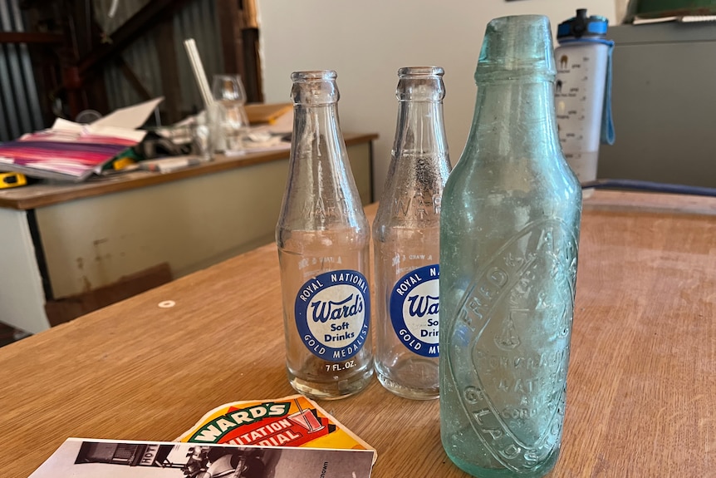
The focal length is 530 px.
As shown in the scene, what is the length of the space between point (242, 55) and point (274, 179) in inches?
30.9

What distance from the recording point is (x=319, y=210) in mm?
406

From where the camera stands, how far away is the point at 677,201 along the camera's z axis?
1.01 metres

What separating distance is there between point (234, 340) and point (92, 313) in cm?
19

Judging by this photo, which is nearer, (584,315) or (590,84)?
(584,315)

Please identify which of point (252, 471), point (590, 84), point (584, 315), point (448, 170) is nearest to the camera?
point (252, 471)

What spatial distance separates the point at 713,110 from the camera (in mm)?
1015

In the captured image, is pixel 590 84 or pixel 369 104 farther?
pixel 369 104

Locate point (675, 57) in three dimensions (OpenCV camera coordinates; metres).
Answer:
(0.62, -0.36, 1.03)

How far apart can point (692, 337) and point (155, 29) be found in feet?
8.84

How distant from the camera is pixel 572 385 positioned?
42 cm

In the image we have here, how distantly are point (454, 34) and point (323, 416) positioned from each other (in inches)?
57.6

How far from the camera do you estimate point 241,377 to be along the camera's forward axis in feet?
1.46

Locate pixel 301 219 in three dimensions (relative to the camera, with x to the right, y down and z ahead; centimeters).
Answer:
(-4, -2, 41)

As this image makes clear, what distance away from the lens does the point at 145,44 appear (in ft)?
8.84

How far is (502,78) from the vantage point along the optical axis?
268 mm

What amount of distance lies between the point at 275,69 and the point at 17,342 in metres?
1.74

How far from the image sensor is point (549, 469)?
12.6 inches

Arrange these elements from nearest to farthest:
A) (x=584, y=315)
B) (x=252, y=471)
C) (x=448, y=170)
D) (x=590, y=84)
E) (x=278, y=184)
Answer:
1. (x=252, y=471)
2. (x=448, y=170)
3. (x=584, y=315)
4. (x=590, y=84)
5. (x=278, y=184)

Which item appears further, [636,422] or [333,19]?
[333,19]

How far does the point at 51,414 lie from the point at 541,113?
41 cm

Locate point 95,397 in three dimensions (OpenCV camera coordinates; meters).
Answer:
(-0.21, 0.13, 0.43)

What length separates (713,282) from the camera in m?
0.63
